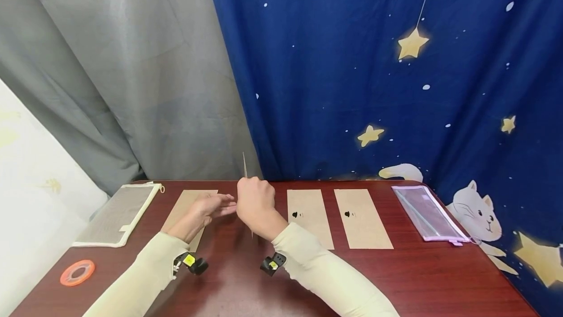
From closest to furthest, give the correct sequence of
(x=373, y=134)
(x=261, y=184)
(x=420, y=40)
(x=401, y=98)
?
(x=261, y=184) < (x=420, y=40) < (x=401, y=98) < (x=373, y=134)

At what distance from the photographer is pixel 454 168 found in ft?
1.936

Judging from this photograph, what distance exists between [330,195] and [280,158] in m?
0.206

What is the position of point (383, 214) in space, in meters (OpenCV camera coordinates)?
(0.293, 0.179, 0.600)

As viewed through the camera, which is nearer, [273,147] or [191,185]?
[273,147]

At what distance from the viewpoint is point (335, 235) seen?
54.5 centimetres

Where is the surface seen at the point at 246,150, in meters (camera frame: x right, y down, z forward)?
(-0.101, -0.025, 0.615)

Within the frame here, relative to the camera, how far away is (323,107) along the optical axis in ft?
1.673

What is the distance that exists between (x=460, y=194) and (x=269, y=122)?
0.569 meters

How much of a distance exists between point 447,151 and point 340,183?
0.323 meters

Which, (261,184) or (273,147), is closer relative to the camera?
(261,184)

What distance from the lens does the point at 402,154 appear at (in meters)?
0.648

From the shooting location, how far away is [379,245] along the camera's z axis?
51.6 cm

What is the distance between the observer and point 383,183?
713 millimetres

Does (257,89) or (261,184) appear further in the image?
(257,89)

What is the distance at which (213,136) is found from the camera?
590mm

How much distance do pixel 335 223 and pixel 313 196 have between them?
0.375 feet

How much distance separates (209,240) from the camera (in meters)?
0.524

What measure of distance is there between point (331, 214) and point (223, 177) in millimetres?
363

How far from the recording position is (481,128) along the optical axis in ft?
1.636

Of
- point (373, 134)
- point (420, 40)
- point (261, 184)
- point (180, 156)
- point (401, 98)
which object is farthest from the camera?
point (180, 156)

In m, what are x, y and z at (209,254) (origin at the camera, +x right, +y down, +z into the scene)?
(-0.166, 0.246, 0.496)

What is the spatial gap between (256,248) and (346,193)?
329mm
